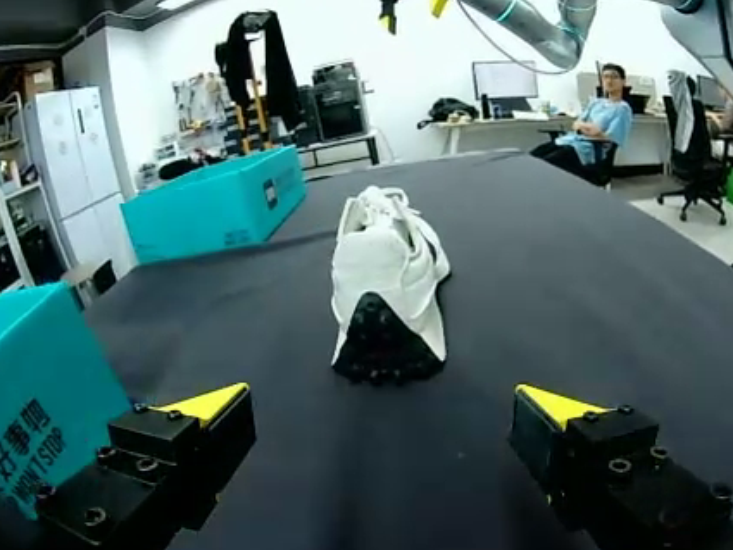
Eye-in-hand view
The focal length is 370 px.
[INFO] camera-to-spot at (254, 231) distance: 615 millimetres
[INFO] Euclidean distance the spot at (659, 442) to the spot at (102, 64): 4150 millimetres
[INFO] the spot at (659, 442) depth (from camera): 156 millimetres
